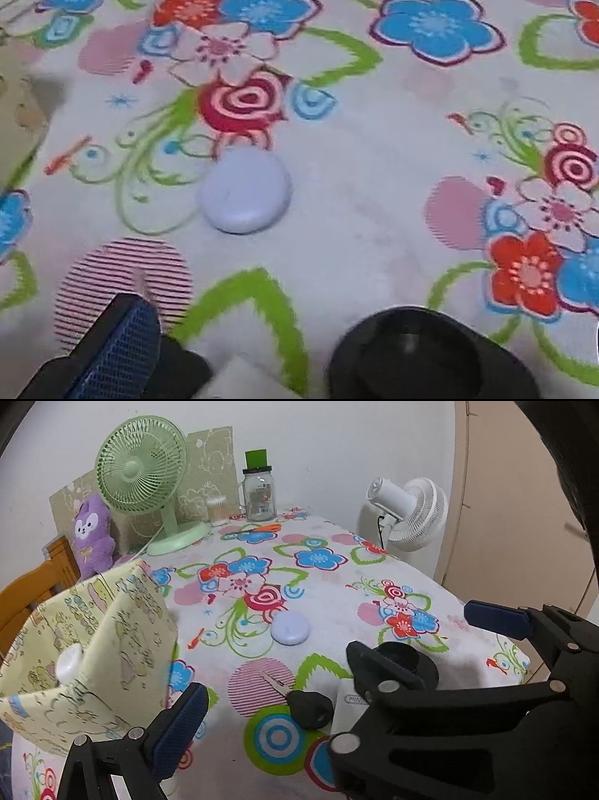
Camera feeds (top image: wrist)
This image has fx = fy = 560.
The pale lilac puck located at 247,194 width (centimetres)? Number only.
4.1
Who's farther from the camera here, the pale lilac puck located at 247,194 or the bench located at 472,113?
bench
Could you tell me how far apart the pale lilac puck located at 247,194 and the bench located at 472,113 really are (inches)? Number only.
4.6
